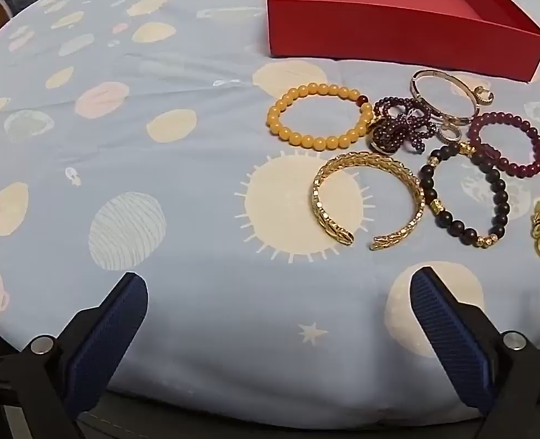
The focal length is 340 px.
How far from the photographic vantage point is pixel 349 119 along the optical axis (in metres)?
0.206

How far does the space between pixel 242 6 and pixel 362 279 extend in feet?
1.010

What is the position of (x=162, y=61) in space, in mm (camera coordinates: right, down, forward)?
(-94, -133, 258)

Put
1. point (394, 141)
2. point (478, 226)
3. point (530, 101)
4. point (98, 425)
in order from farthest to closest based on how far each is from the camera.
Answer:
point (530, 101) > point (394, 141) > point (478, 226) > point (98, 425)

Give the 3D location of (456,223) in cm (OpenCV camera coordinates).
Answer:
(9.6, 0.5, 15.7)

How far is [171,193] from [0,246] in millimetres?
126

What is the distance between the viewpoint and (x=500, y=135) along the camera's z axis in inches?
7.60

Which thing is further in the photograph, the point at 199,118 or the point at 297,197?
the point at 199,118

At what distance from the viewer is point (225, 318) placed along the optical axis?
146 mm

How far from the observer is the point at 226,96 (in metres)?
0.225

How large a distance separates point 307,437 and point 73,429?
0.109 metres

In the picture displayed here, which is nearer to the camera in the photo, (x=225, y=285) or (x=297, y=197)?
(x=225, y=285)

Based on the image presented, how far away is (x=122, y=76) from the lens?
0.827 ft

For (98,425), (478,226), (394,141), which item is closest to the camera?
(98,425)

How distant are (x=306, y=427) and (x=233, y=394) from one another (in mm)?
34

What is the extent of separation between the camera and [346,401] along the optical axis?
0.124 metres

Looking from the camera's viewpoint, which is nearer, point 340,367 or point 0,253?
point 340,367

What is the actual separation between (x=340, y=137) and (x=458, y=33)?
14.0 cm

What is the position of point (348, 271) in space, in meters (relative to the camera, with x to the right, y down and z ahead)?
(0.036, 0.025, 0.154)

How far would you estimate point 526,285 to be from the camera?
13.8 centimetres

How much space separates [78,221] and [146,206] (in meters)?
0.045

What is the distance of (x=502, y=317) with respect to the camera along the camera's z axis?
132 mm

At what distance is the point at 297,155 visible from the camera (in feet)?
0.629
